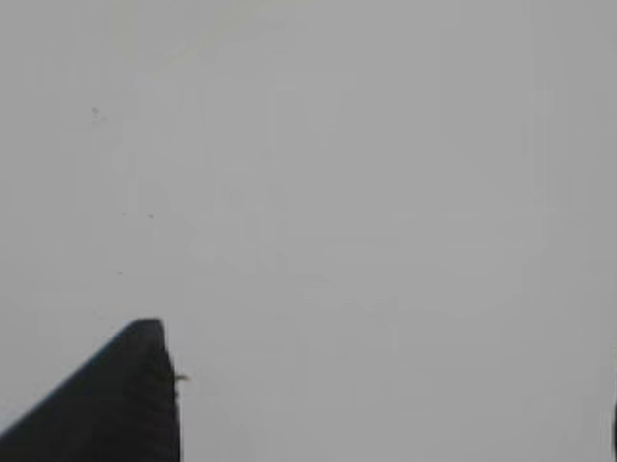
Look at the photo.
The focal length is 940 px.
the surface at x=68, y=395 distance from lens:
10.2 centimeters.
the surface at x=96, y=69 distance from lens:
44.9 centimeters.
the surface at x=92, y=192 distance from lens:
41.1 centimeters.
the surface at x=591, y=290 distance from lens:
37.1 centimeters.
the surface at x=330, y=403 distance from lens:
35.5 centimeters.
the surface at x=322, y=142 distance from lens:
41.8 centimeters.
